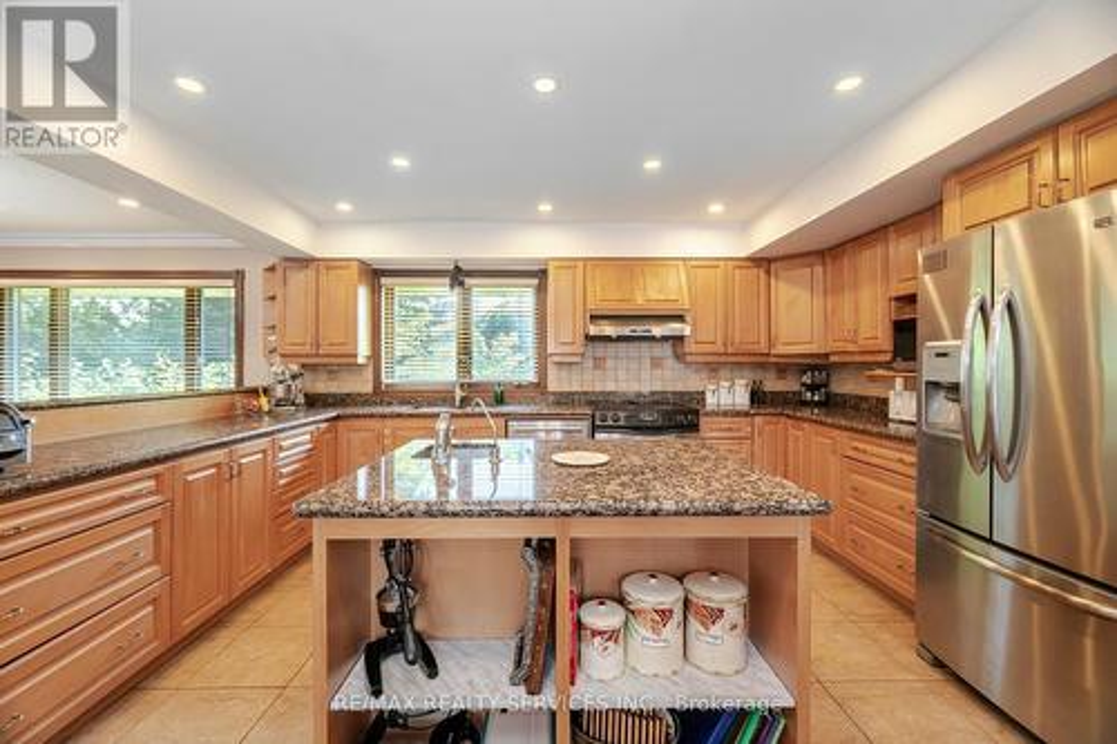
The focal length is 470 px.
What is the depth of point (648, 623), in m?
1.379
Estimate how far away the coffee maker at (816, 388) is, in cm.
426.2
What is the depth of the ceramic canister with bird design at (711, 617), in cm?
138.4
